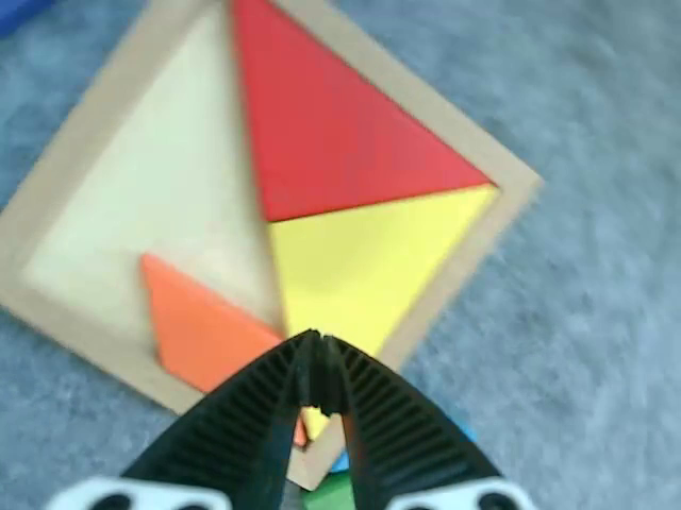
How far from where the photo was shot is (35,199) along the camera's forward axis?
14.0 centimetres

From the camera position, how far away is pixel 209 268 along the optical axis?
0.472ft

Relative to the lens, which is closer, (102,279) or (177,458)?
(177,458)

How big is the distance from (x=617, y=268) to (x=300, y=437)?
11.6 cm

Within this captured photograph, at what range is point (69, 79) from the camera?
5.44 inches

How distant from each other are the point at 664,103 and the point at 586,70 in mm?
29

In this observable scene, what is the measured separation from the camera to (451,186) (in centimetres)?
14.2

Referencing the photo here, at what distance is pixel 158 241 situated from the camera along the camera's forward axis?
14.2cm

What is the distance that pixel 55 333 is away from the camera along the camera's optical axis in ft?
0.474

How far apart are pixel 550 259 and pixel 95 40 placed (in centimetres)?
15.3

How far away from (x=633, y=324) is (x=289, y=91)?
134 mm

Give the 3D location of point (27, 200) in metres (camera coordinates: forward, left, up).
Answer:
(0.140, 0.095, 0.016)

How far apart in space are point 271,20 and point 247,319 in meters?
0.085

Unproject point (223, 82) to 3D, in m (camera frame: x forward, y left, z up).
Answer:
(0.142, 0.038, 0.051)

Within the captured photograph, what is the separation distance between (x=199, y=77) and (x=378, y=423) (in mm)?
110

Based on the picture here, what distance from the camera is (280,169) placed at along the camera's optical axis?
13.7cm

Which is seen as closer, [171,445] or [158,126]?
[171,445]

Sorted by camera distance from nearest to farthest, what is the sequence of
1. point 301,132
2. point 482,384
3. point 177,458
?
point 177,458 < point 301,132 < point 482,384

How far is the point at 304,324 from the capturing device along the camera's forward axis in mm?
142

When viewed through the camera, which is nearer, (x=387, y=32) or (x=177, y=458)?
(x=177, y=458)

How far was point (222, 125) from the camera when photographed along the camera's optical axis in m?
0.143

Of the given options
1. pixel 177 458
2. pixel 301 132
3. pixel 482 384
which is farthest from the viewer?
pixel 482 384

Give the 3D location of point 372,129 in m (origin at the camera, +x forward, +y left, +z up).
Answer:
(0.139, -0.006, 0.036)
